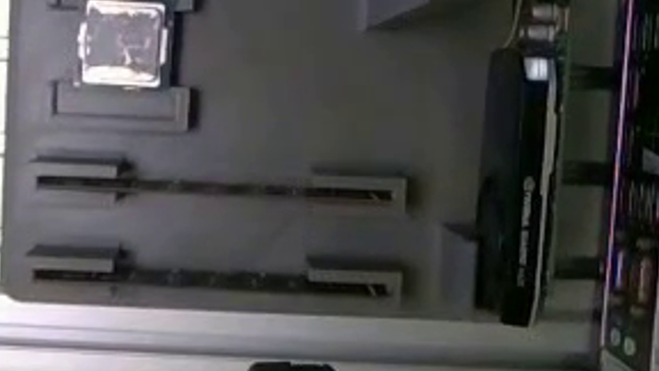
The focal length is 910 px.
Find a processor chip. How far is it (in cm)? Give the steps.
Pixel: (124, 33)
Edges: (78, 39), (169, 45)
Apparent size = √((169 − 78)² + (45 − 39)²) = 91 px
Physical size ≈ 3.5 cm
Distance = focal length × physical size ÷ apparent size = 910 × 3.5 ÷ 91 = 35.0 cm
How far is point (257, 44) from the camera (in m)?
0.36
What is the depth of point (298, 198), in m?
0.36
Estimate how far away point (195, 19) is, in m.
0.36
